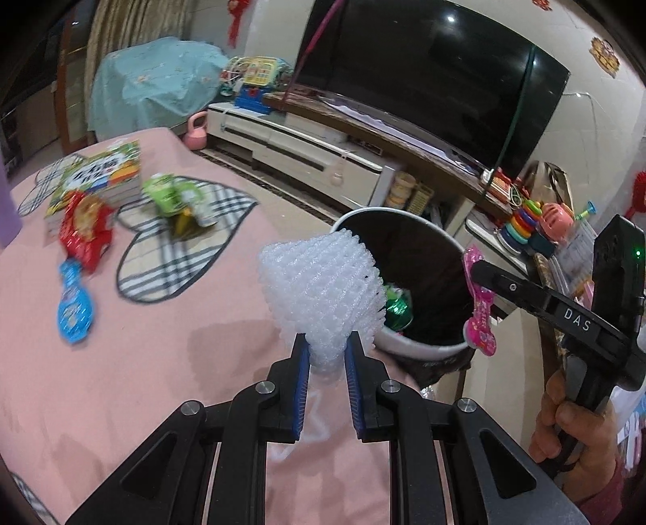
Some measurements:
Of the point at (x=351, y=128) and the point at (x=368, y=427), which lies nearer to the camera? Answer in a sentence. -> In the comparison between the point at (x=351, y=128) and the point at (x=368, y=427), the closer to the camera is the point at (x=368, y=427).
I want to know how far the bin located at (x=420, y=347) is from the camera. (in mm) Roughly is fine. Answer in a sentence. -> The bin located at (x=420, y=347) has a depth from the camera of 200 millimeters.
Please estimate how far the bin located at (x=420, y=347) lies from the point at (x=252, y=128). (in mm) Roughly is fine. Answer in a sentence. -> The straight-line distance between the bin located at (x=420, y=347) and the point at (x=252, y=128) is 1305 millimeters.
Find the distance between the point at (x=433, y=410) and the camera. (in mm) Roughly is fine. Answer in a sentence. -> The z-distance from the camera to the point at (x=433, y=410) is 68 millimeters.
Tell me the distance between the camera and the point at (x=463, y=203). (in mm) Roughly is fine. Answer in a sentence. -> The point at (x=463, y=203) lies at roughly 902 millimeters from the camera.
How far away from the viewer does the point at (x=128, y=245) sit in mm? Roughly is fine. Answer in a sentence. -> From the lens, the point at (x=128, y=245) is about 212 millimeters away.
